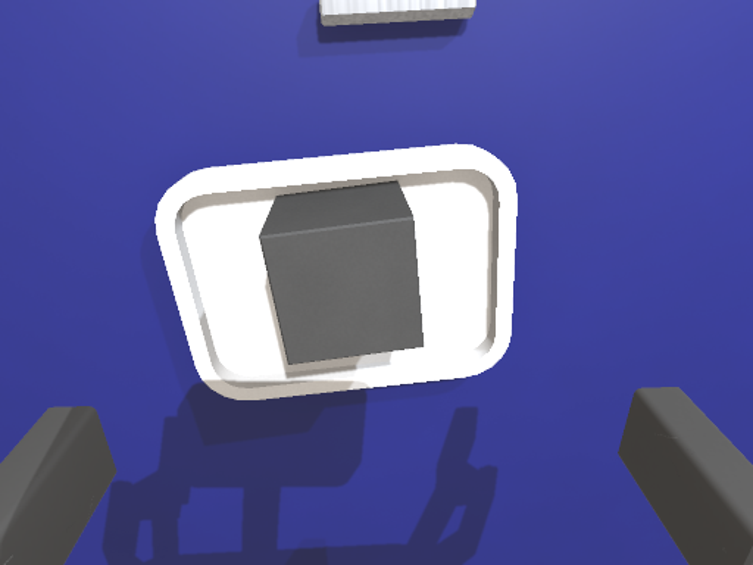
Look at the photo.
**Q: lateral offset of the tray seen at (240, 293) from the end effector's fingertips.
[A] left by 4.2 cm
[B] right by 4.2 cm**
[A]

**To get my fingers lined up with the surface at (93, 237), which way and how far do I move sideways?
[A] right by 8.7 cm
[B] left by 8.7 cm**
[B]

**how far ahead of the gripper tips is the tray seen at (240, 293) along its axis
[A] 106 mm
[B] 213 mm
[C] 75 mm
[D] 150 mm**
[C]

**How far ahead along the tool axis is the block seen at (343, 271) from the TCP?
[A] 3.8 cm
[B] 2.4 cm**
[A]

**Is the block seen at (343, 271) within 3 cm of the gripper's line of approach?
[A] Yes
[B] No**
[A]

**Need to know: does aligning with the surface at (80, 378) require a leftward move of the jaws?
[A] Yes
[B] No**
[A]

